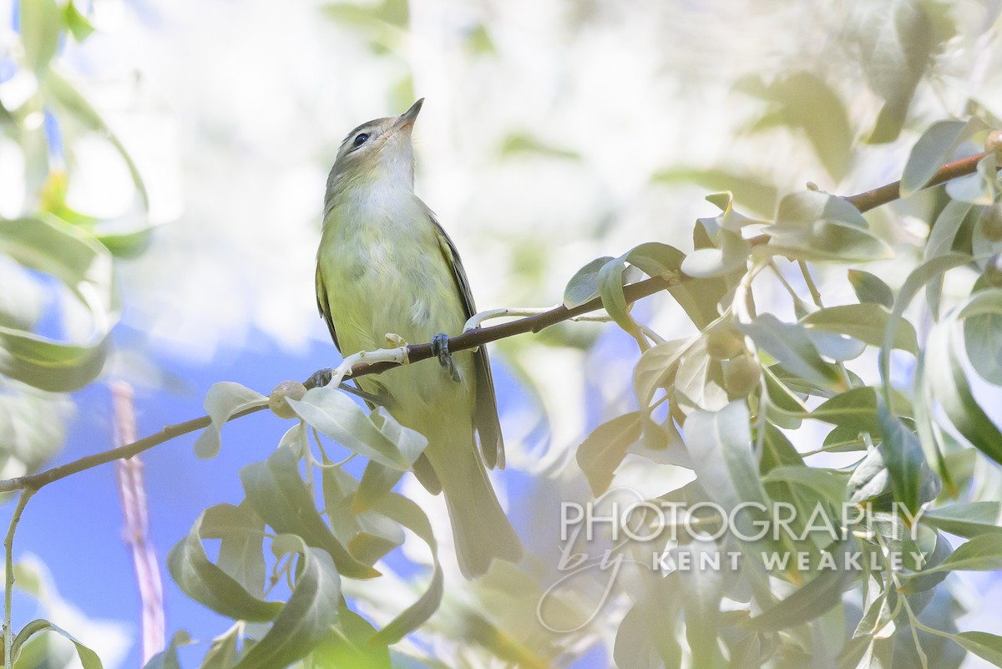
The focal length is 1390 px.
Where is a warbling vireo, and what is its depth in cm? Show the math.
Pixel: (417, 307)
Opposite edges: (352, 131), (489, 564)
Size in pixels = sqrt((489 - 352)^2 + (564 - 131)^2) = 454 px
True size ≈ 8.3 cm
Depth = focal length * true size / size in pixels = 1390 * 8.3 / 454 = 25.4 cm
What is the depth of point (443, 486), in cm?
24.9
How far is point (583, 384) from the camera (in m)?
0.244
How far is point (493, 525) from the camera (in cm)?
24.0
